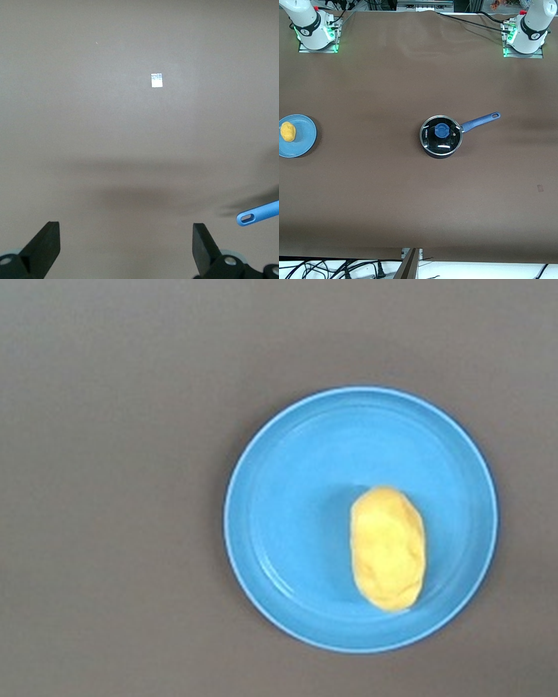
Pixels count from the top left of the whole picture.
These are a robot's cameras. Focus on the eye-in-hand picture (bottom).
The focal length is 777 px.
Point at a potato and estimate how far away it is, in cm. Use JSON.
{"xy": [384, 551], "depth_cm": 52.9}
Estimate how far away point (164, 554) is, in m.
0.58
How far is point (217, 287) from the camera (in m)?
0.54
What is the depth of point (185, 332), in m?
0.55
